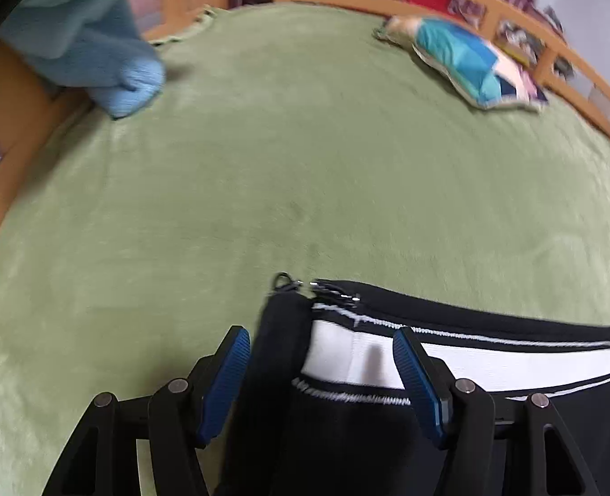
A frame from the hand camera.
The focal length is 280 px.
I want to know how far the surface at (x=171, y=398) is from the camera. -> I'd estimate 6.6 centimeters.
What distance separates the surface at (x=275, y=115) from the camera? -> Roughly 28.8 centimeters from the viewpoint.
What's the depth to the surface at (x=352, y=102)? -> About 31.7 centimeters from the camera.
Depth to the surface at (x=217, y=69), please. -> Its depth is about 36.5 centimeters.
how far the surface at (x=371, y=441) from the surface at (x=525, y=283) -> Roughly 19.8 centimeters in a straight line.
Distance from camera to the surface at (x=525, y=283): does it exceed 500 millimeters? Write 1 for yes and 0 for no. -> 0
